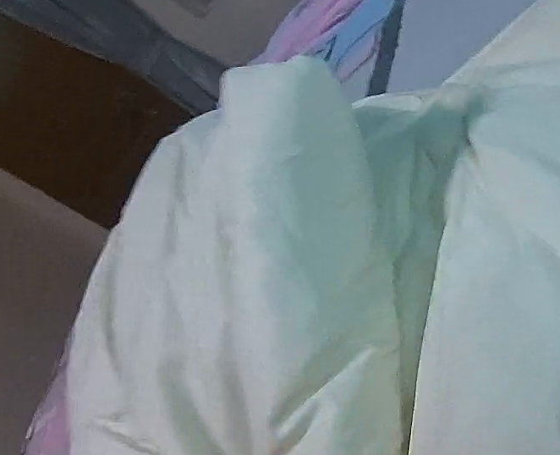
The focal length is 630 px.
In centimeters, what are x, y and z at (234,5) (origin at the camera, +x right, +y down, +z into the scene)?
(-19.0, -78.6, 212.5)

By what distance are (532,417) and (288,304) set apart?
0.050 m

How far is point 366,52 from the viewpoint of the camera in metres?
0.541

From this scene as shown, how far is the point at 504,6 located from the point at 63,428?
78.1 centimetres

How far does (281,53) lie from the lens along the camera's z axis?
981 mm

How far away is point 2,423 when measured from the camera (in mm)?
2369

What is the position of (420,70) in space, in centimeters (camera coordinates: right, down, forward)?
(9.0, -10.7, 40.6)

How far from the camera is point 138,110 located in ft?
7.999

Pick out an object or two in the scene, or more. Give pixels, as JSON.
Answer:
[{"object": "garment", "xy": [513, 306]}]

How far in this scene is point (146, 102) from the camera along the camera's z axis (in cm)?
240.5

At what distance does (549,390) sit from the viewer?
0.089 metres

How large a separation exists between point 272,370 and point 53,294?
2.892m

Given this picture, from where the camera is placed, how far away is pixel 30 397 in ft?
8.188

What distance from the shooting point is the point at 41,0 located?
2025 millimetres

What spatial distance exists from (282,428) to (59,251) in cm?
299.2
